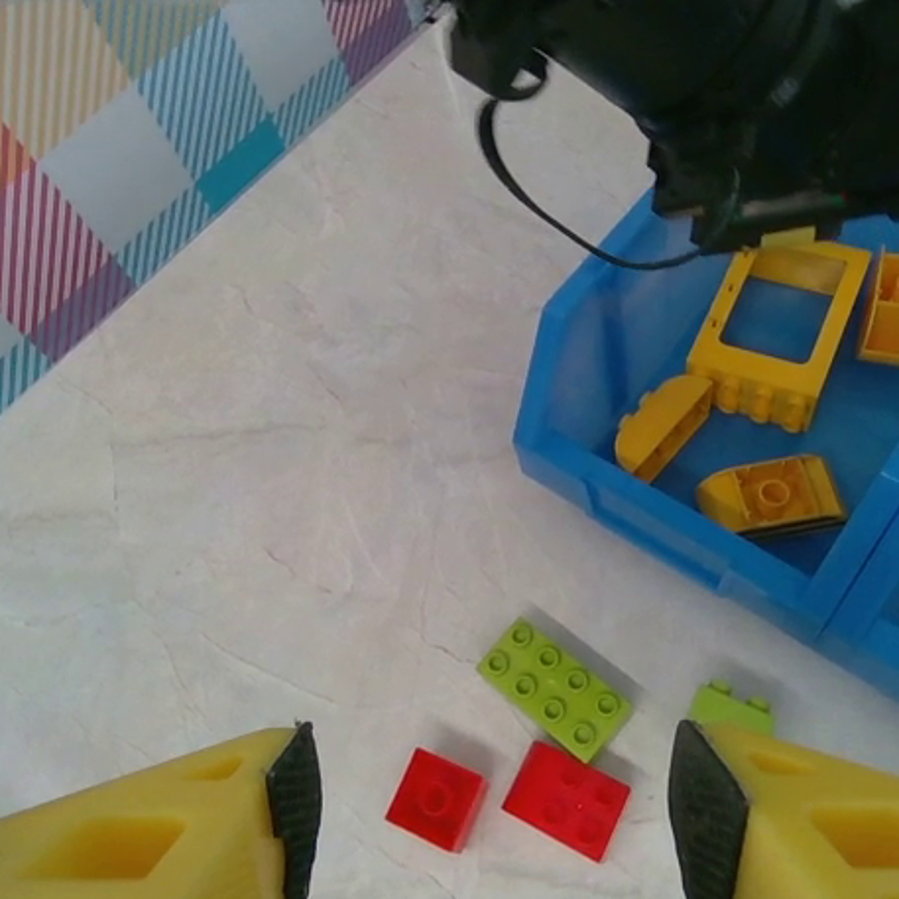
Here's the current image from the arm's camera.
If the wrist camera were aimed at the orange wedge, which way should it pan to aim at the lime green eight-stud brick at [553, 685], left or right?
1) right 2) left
2
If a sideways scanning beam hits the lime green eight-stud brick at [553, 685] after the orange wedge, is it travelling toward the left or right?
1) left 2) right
1
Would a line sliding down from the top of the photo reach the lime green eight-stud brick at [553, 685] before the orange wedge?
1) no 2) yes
1
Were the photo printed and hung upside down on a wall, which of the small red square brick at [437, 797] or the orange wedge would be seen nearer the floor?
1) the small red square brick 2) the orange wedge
2
